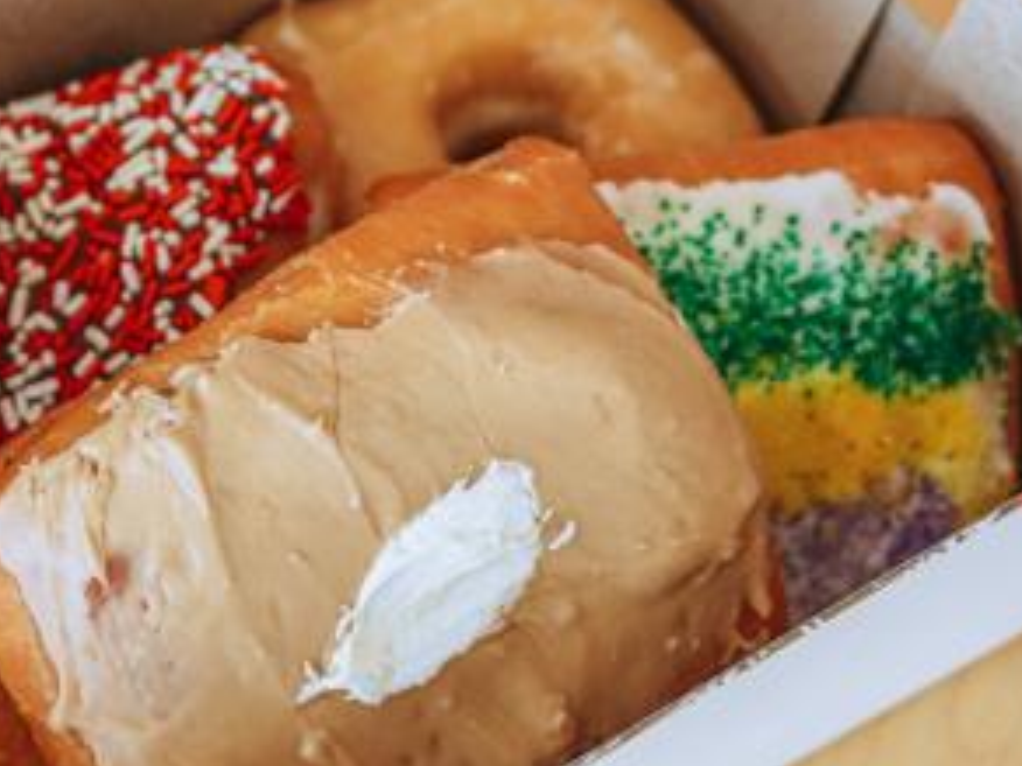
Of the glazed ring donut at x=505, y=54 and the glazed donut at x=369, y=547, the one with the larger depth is the glazed ring donut.
